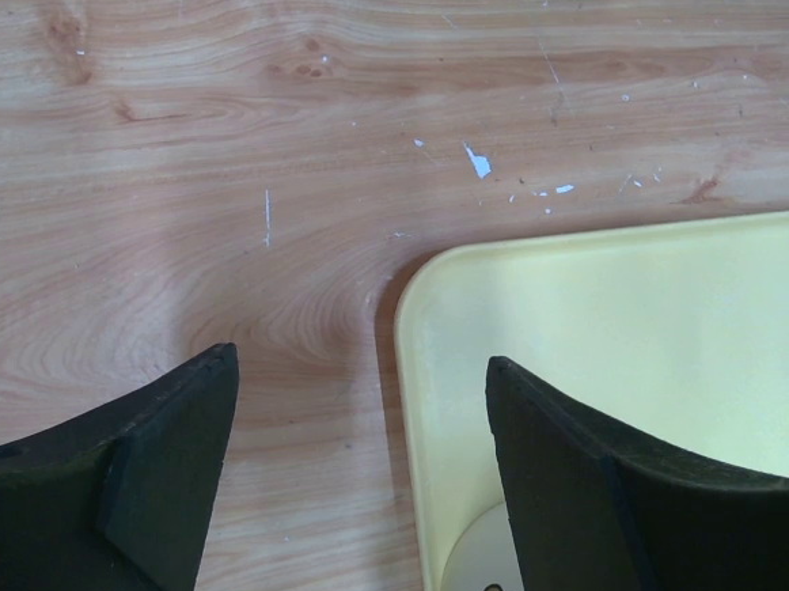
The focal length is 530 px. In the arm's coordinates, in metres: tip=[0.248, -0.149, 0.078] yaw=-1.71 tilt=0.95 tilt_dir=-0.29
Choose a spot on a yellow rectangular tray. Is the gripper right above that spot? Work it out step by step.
Yellow rectangular tray: pixel (657, 324)
Where the gripper would land: (328, 354)
Gap right in the picture ≈ 0.152 m
Gap up in the picture ≈ 0.016 m
Picture right, in the arm's axes = (cos(yaw), sin(yaw)) = (cos(-1.71), sin(-1.71)) = (-0.139, -0.990)
Picture up, in the arm's axes = (-sin(yaw), cos(yaw)) = (0.990, -0.139)
Move = gap right × picture right + gap up × picture up = 0.152 × (-0.139, -0.990) + 0.016 × (0.990, -0.139) = (-0.005, -0.153) m
New position = tip + move = (0.248, -0.149) + (-0.005, -0.153) = (0.243, -0.302) m
Distance to move = √((-0.005)² + (-0.153)²) = 0.153 m
Lined up (within 0.02 m)? 0.153 ≥ 0.02, so no
